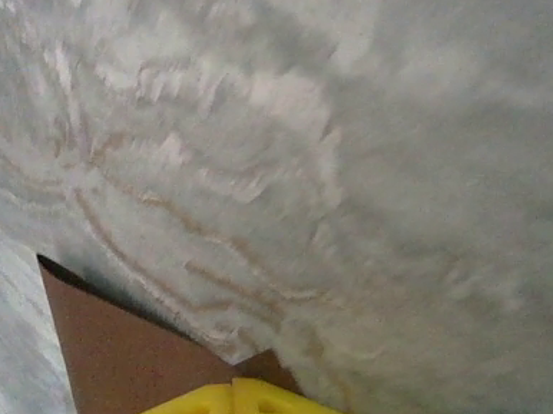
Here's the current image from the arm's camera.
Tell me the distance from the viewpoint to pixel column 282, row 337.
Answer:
Looks like 8.3cm.
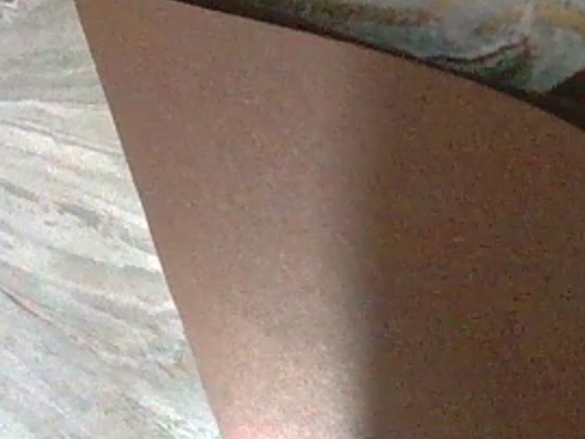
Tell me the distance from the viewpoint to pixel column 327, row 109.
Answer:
Looks like 8.0cm.
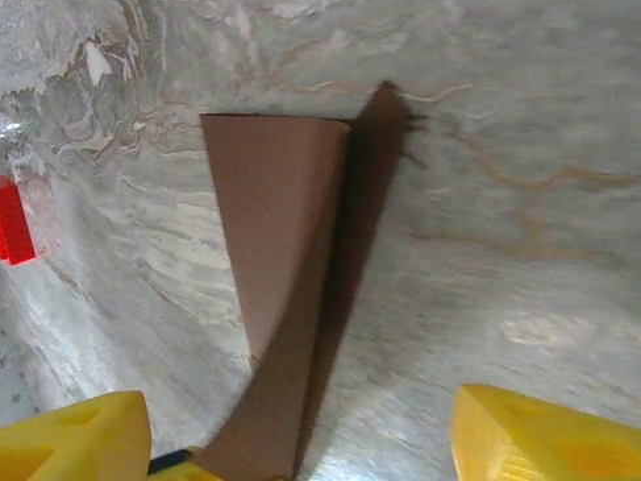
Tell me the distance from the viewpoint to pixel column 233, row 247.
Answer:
Looks like 19.1cm.
